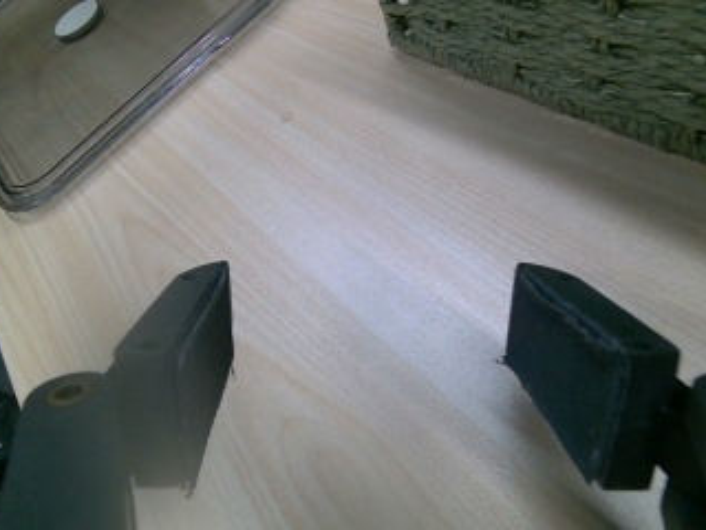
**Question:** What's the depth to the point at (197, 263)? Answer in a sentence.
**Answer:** It's 17.7 centimetres away.

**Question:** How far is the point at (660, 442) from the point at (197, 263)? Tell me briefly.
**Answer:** About 15.0 centimetres.

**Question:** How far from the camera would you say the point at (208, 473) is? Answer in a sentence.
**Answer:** Its depth is about 13.6 centimetres.

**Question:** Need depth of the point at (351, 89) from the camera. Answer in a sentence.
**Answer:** Its depth is about 19.6 centimetres.

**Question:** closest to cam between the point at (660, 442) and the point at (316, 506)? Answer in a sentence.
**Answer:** The point at (660, 442) sits closer.

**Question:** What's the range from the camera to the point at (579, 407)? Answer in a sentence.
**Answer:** I'd say 7.7 centimetres.

